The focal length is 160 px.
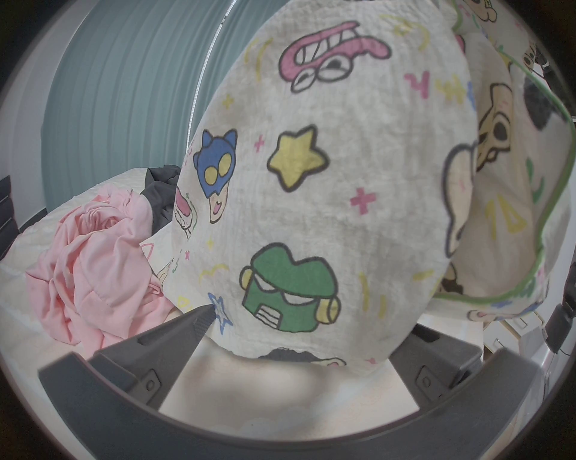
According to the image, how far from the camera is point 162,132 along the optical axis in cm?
90.4

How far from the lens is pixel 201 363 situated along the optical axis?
0.089 m

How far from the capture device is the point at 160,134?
903 millimetres

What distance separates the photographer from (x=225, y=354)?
0.104 m
